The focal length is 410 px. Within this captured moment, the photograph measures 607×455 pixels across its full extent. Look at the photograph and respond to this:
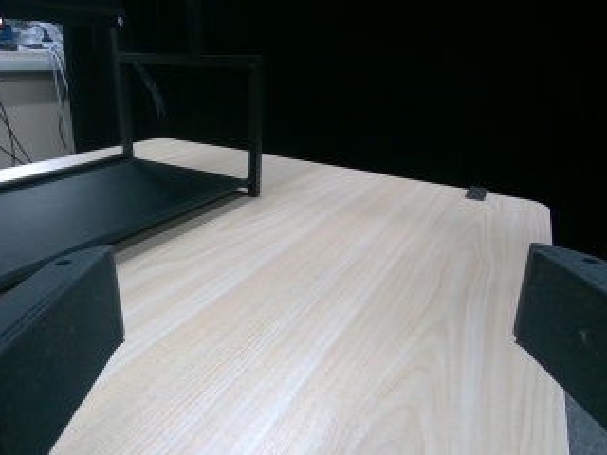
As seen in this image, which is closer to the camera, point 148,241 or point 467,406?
point 467,406

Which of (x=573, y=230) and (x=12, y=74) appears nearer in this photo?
(x=573, y=230)

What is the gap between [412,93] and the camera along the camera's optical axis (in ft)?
3.177

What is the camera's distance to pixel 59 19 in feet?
1.305

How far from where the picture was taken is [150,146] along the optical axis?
60.8 cm

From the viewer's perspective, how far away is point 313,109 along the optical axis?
1.115 meters

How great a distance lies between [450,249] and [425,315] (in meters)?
0.101

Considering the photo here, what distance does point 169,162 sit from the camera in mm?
529

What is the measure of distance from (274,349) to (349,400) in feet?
0.151

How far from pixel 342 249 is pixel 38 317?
0.261m

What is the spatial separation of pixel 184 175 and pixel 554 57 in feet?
2.504

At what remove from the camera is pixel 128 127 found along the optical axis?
19.53 inches

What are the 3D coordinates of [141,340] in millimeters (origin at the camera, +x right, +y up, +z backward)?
(-82, -57, -205)

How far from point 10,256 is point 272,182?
269 millimetres

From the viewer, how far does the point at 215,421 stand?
0.540ft

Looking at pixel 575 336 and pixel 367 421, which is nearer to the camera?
pixel 575 336

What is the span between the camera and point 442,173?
97.1 centimetres

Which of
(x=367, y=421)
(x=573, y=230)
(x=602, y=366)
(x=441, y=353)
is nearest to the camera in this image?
(x=602, y=366)

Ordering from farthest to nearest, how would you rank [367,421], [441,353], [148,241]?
[148,241]
[441,353]
[367,421]

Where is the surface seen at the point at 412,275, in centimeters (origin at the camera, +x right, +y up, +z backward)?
(7.3, -3.3, -28.2)

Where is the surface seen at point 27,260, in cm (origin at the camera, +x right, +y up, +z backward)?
(-18.5, -2.2, -26.6)

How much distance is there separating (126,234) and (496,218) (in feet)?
1.069

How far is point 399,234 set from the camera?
1.137 ft
